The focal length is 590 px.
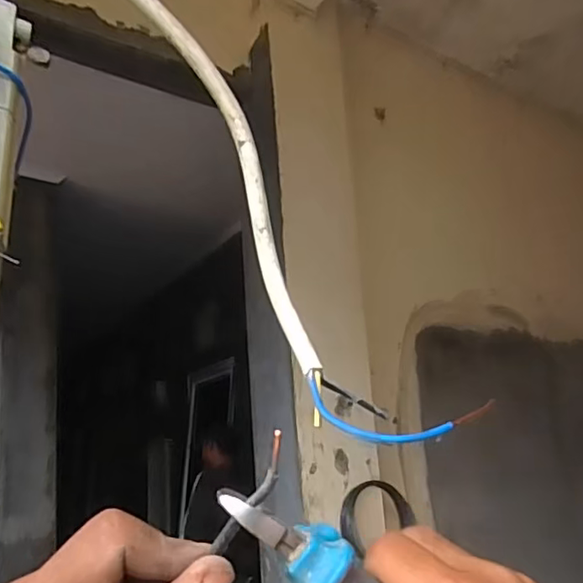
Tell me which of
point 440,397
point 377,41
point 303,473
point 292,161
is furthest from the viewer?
point 377,41

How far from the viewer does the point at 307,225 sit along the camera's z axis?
2111mm

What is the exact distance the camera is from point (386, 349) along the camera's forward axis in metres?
2.379

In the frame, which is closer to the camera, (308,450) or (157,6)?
(157,6)

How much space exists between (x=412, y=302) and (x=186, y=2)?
144.5 centimetres

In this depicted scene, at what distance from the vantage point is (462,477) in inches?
106.34

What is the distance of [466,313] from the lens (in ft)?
8.535

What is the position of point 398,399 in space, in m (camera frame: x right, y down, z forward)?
(0.425, 0.433, 2.308)

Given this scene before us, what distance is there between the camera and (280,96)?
225.2cm

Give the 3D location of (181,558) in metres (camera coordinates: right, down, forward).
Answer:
(-0.041, 0.101, 0.209)

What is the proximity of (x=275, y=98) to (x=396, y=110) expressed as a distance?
78.6 cm

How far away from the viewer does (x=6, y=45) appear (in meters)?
0.304

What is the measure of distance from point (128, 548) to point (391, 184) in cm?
268.7

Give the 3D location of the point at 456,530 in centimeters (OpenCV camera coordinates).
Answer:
(76.5, 110.5, 261.8)

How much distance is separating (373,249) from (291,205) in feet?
2.044

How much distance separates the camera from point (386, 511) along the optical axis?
193.6cm

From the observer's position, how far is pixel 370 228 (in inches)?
104.45

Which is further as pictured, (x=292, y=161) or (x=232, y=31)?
(x=232, y=31)

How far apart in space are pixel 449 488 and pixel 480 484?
5.71 inches

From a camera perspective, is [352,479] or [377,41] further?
[377,41]

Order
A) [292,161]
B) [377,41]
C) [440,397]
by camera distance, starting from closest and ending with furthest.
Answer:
[292,161] → [440,397] → [377,41]

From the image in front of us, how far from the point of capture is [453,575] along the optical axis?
0.199m

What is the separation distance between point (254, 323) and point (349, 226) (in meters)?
0.492
